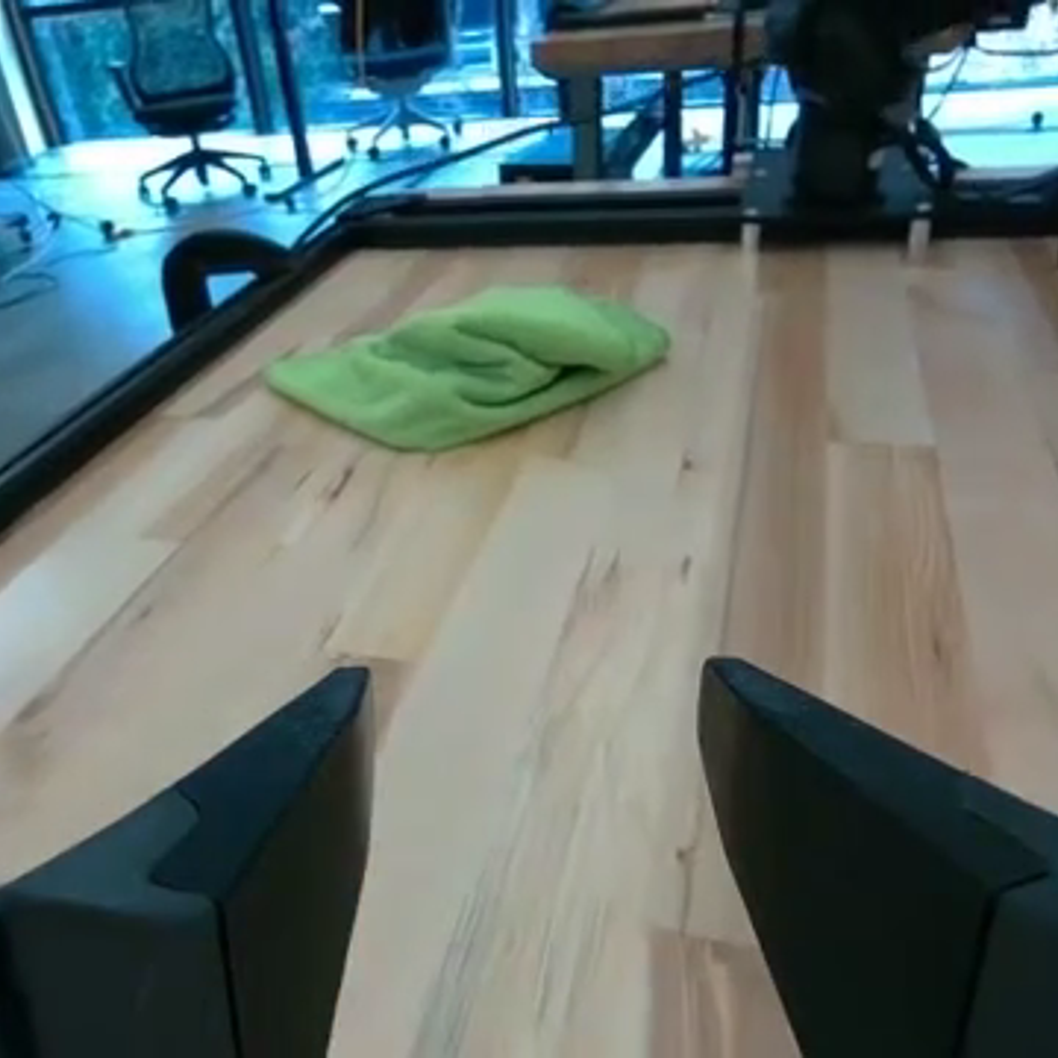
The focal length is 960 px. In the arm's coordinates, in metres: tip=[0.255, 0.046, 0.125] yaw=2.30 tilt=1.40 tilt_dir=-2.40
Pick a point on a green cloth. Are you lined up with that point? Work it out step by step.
Green cloth: at (489, 362)
Where the gripper would land, going straight down: below the picture
Gap right in the picture ~ 0.002 m
Gap up in the picture ~ 0.351 m
Picture right, in the arm's axes = (cos(yaw), sin(yaw)) = (cos(2.30), sin(2.30)) = (-0.666, 0.746)
Picture up, in the arm's axes = (-sin(yaw), cos(yaw)) = (-0.746, -0.666)
Move = gap right * picture right + gap up * picture up = 0.002 * (-0.666, 0.746) + 0.351 * (-0.746, -0.666) = (-0.263, -0.232) m
Target = tip + move = (0.255, 0.046) + (-0.263, -0.232) = (-0.008, -0.186) m
Distance to move = sqrt((-0.263)**2 + (-0.232)**2) = 0.351 m
Lined up (within 0.02 m)? 0.351 >= 0.02, so no
